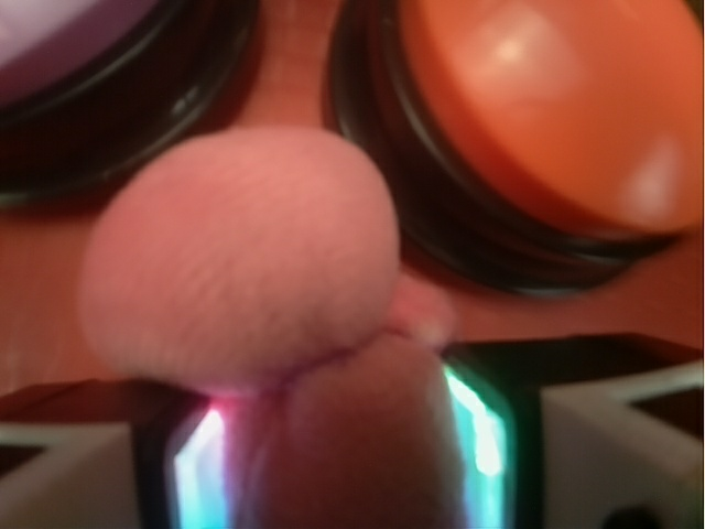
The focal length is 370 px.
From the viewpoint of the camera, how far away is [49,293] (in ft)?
0.271
